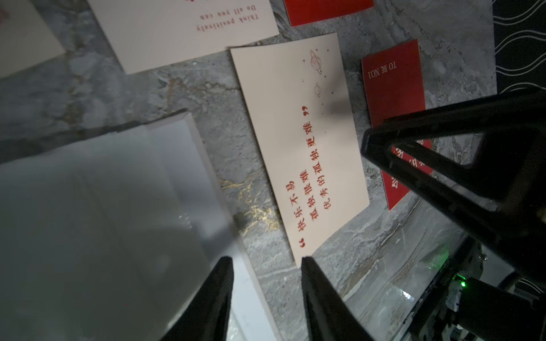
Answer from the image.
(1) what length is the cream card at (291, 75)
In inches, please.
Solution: 5.6 in
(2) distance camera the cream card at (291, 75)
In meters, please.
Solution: 0.133 m
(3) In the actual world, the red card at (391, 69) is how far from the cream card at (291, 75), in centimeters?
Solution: 12.2 cm
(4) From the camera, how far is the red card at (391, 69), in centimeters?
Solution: 18.7 cm
